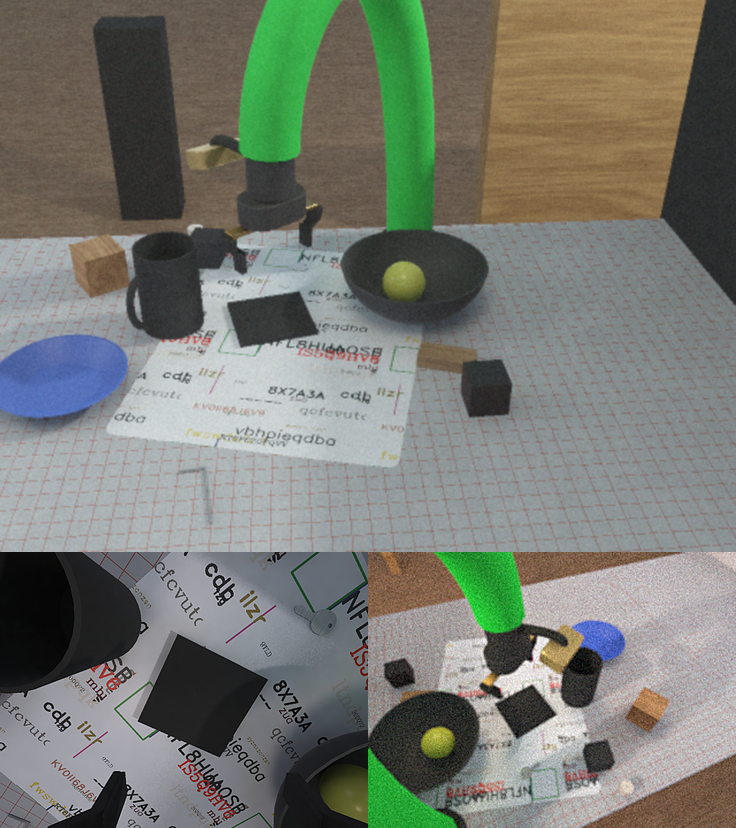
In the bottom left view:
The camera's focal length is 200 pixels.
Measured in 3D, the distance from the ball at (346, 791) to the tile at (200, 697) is 16.1 cm.
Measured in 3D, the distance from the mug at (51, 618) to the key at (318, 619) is 24.1 cm.
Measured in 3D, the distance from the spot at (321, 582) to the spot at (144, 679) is 18.8 cm.
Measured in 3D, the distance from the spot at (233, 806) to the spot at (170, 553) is 28.6 cm.
